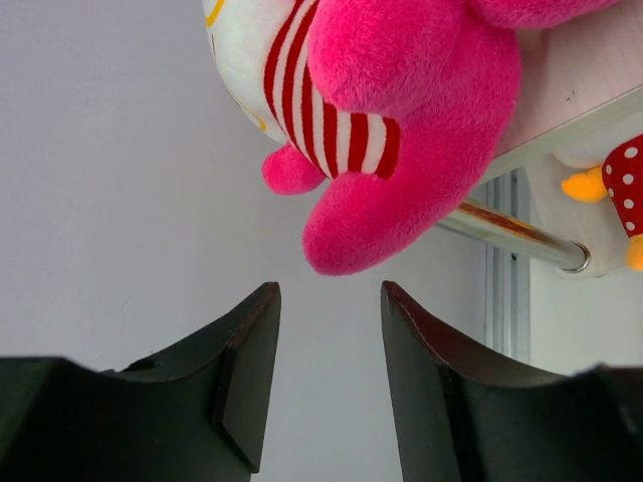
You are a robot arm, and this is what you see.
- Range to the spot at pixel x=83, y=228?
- ~247 mm
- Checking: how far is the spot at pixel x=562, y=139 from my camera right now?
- ~140 mm
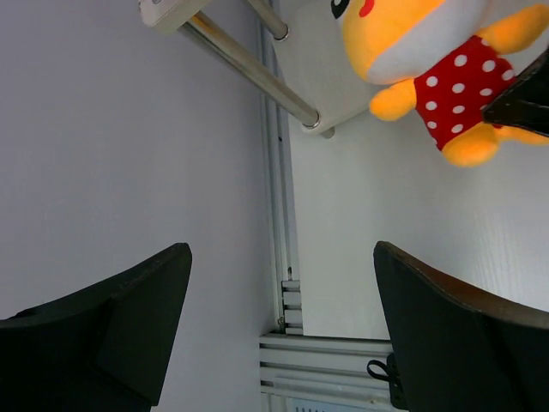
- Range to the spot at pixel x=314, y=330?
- ~522 mm
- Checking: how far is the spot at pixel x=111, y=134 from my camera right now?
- ~372 mm
